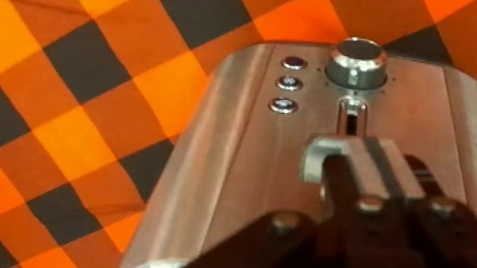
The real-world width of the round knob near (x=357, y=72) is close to 1.0 inches.
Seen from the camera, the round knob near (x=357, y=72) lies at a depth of 9.9 inches.
